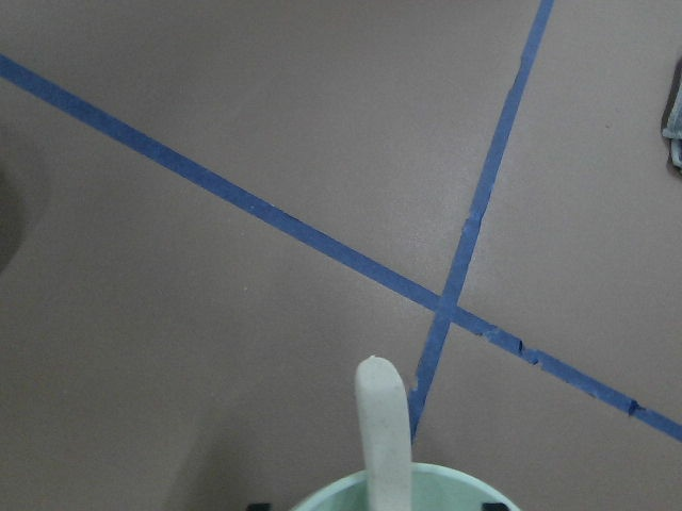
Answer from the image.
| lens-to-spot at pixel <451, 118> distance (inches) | 11.9 |
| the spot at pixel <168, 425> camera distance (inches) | 8.1 |
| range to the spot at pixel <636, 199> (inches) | 13.0 |
